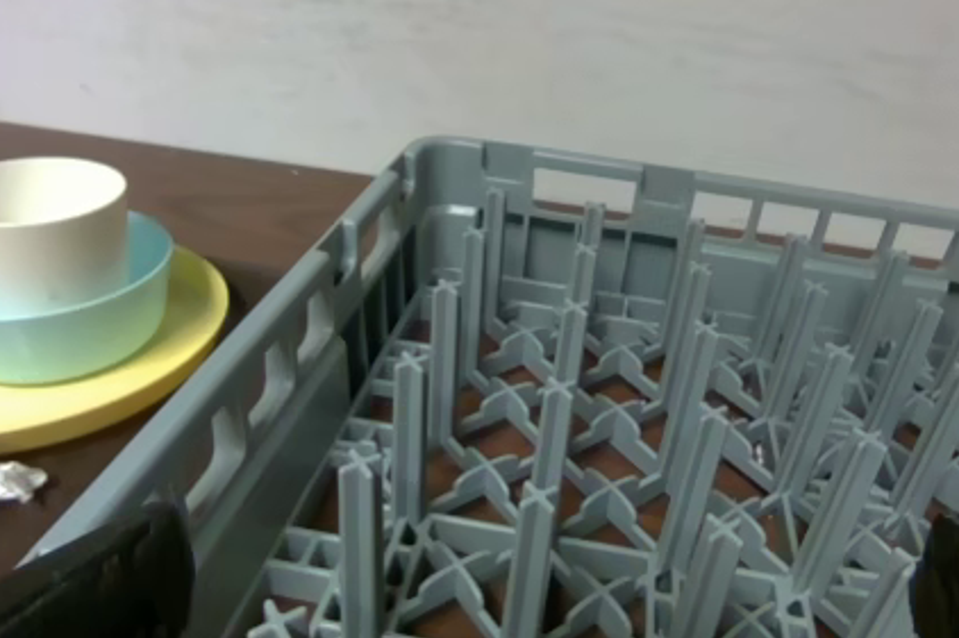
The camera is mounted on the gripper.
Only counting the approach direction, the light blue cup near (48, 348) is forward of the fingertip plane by 224 millimetres.
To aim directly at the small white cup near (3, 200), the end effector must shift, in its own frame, down.
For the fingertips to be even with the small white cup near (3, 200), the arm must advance 262 millimetres.
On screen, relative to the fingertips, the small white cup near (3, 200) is higher.
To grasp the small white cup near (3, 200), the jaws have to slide left.
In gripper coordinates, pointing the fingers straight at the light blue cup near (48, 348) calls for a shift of 230 millimetres left and 88 millimetres down.
